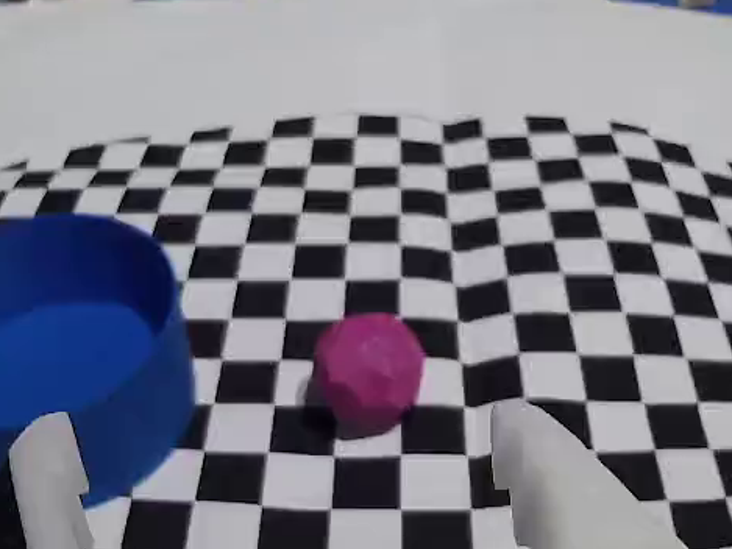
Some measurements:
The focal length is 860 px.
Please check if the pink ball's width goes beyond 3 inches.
no

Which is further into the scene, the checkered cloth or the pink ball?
the checkered cloth

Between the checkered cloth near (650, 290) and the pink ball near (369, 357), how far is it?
around 4.8 inches

